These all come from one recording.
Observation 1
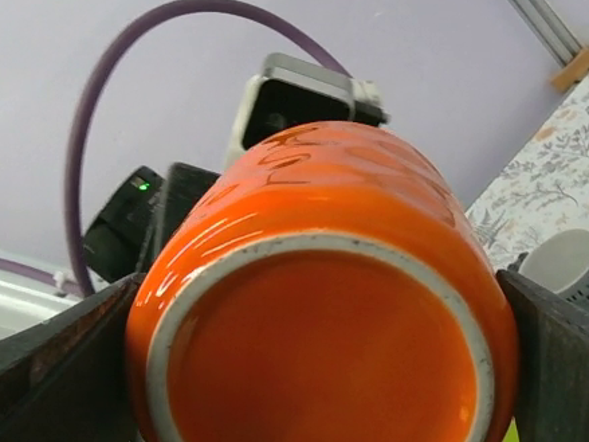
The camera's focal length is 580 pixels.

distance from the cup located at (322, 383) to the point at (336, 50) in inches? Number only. 30.7
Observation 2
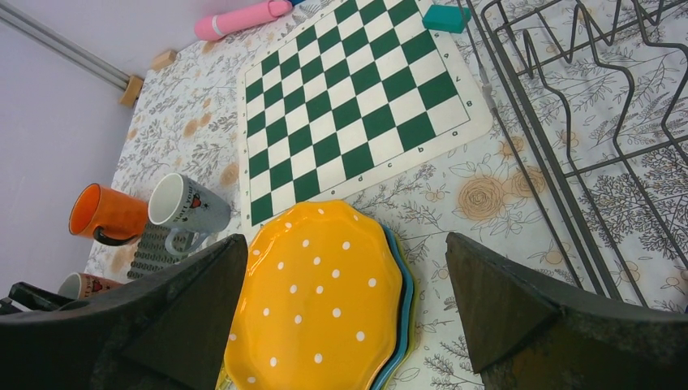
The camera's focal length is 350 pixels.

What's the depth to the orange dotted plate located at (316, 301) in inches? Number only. 12.6
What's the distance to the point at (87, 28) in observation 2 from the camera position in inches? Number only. 29.1
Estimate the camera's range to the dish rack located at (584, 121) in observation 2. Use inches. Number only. 11.7
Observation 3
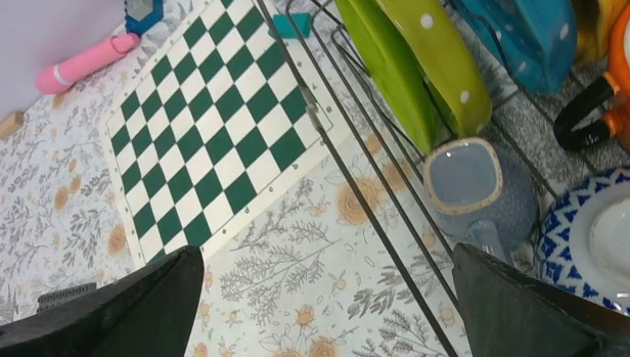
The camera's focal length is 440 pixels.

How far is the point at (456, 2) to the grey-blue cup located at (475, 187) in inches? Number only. 8.2
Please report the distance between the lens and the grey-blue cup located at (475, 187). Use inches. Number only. 9.4
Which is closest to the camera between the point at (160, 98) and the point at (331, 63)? point at (331, 63)
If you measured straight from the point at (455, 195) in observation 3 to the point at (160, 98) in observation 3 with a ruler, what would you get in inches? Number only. 19.4
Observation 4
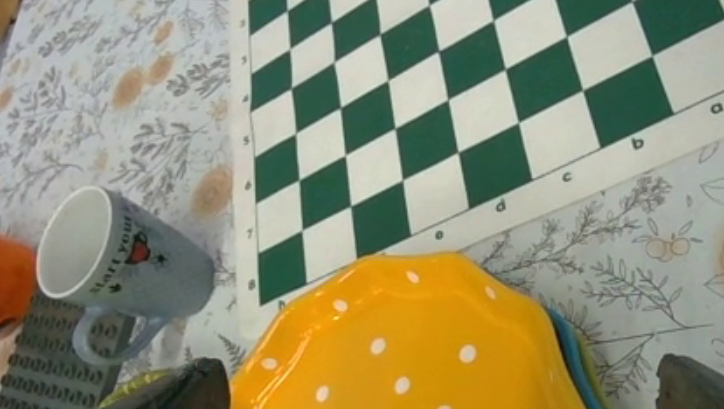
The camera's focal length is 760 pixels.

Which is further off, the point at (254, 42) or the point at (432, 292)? point at (254, 42)
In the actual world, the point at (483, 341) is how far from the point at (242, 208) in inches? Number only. 9.7
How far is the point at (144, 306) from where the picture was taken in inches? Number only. 18.3
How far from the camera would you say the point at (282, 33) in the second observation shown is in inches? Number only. 23.1
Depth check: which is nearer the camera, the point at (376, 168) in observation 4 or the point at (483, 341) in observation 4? point at (483, 341) in observation 4
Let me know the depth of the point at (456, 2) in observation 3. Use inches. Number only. 14.8
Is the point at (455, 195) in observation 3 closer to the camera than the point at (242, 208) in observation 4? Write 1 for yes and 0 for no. 1
